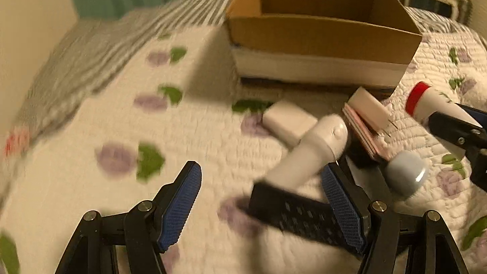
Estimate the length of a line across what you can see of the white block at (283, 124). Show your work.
Physical size: about 4.3 cm
Edge pixels: (275, 135), (299, 107)
Size in pixels = sqrt((299 - 275)^2 + (135 - 107)^2) = 37 px
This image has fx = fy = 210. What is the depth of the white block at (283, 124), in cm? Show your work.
Distance from the camera = focal length * physical size / size in pixels = 210 * 4.3 / 37 = 24.4 cm
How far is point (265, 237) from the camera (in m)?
0.152
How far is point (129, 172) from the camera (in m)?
0.164
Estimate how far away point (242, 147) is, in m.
0.216
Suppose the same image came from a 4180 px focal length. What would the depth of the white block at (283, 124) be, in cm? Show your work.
Distance from the camera = focal length * physical size / size in pixels = 4180 * 4.3 / 37 = 485.8 cm
